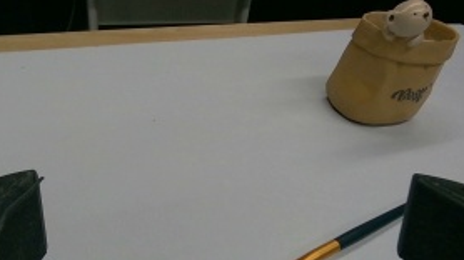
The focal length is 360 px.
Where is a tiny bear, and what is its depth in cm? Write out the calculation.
Location: (406, 17)
Endpoints: (398, 5), (422, 35)
Apparent size = √((422 − 398)² + (35 − 5)²) = 38 px
Actual size ≈ 2.8 cm
Depth = focal length × actual size / apparent size = 360 × 2.8 / 38 = 26.5 cm
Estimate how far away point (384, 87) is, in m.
0.293
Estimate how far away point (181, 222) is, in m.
0.216
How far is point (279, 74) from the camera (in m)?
0.387
